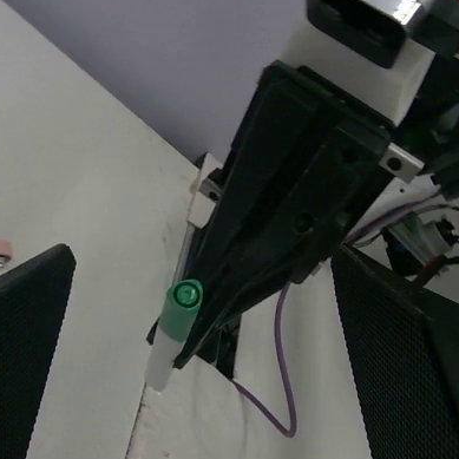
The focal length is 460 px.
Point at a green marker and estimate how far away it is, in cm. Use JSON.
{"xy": [184, 296], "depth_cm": 18.4}
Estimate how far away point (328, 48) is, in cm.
18.8
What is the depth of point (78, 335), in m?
0.47
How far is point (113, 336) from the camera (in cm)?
49.6
